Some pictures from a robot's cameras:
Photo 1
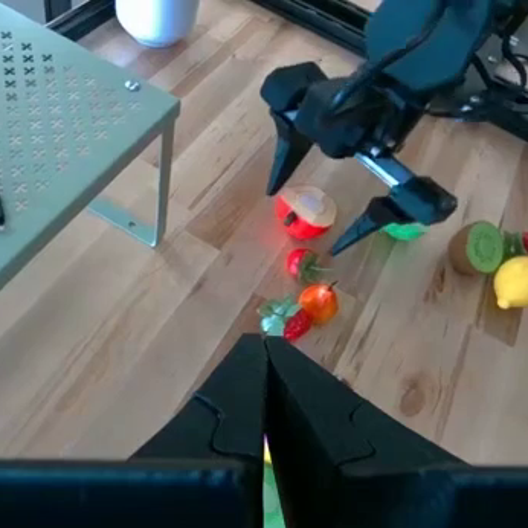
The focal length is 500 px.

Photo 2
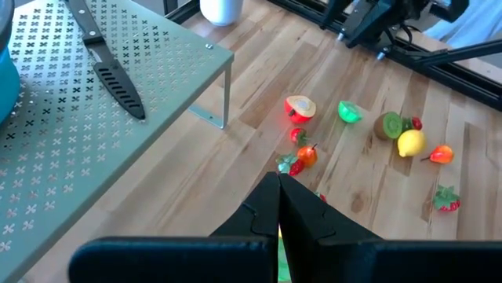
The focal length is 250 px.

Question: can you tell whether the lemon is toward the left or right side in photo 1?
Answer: right

